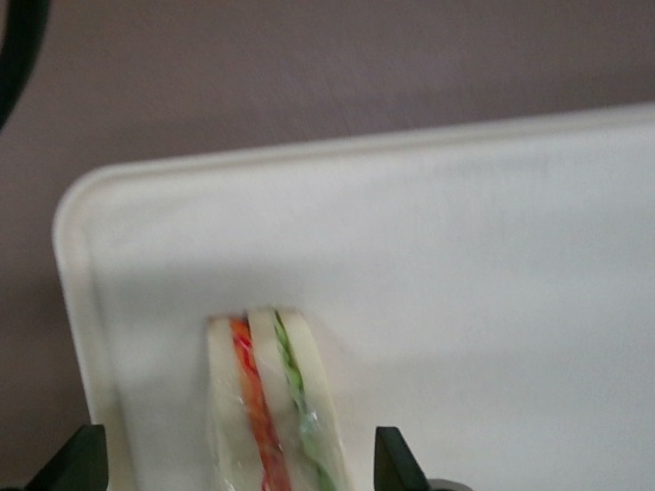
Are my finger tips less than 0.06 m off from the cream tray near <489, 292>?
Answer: Nope
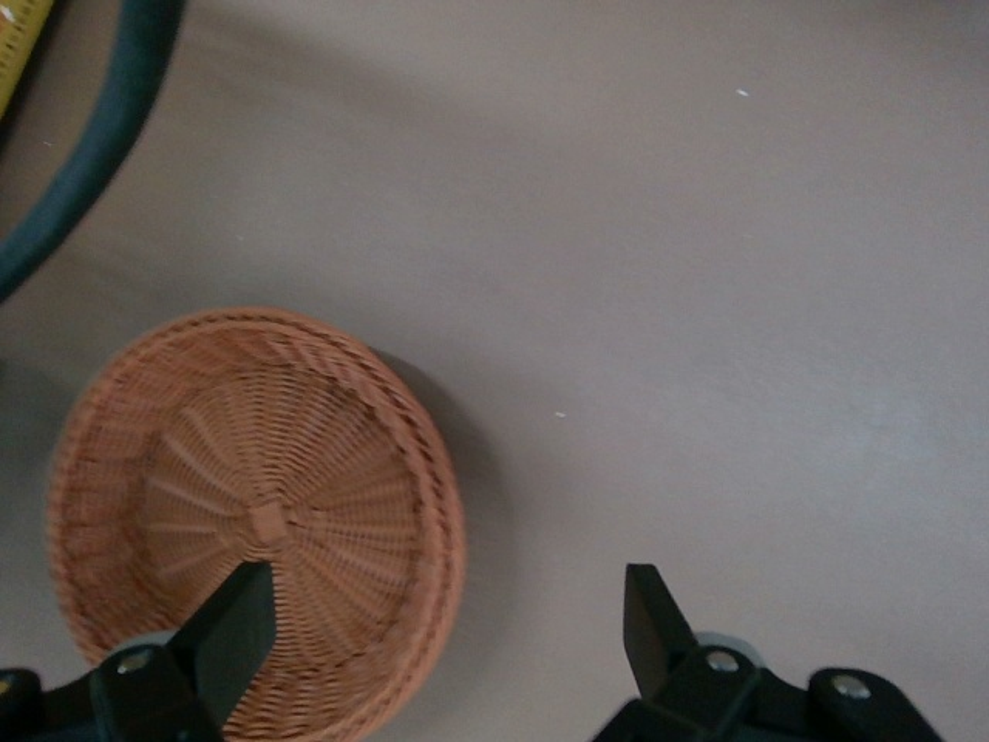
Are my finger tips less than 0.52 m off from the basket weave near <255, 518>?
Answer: Yep
